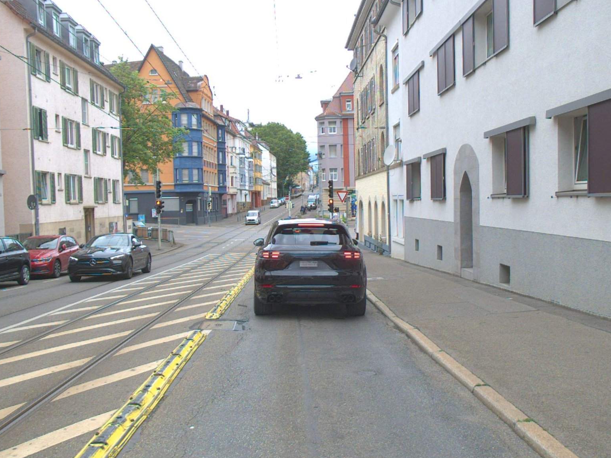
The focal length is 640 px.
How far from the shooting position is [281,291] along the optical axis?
10.4 metres

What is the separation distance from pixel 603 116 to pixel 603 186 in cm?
92

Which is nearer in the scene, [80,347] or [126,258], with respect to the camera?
[80,347]

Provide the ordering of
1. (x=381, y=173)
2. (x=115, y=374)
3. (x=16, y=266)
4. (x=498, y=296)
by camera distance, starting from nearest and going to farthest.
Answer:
(x=115, y=374)
(x=498, y=296)
(x=16, y=266)
(x=381, y=173)

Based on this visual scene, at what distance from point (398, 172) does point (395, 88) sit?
356cm

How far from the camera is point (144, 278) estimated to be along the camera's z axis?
2180 cm

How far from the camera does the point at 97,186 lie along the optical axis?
131 feet

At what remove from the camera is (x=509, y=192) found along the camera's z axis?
41.9ft

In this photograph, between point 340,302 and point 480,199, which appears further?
point 480,199

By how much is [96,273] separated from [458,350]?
14.8 metres

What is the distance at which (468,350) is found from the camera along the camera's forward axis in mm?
7772

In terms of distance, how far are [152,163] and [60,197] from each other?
55.1 feet

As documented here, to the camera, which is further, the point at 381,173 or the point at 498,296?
the point at 381,173

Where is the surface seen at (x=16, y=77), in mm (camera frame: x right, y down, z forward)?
(-13340, -6671, 29690)

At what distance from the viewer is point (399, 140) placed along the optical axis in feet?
87.9

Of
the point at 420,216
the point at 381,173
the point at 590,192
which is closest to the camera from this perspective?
the point at 590,192

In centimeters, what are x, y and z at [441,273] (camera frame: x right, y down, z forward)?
(401, 125, 1884)

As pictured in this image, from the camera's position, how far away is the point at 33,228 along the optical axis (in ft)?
98.5

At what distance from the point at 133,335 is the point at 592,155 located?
722 cm

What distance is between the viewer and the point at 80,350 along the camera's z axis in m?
8.36

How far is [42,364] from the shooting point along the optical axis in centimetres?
755

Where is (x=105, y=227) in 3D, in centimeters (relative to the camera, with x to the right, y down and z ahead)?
(-1289, -7, 4134)

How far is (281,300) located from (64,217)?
87.5ft
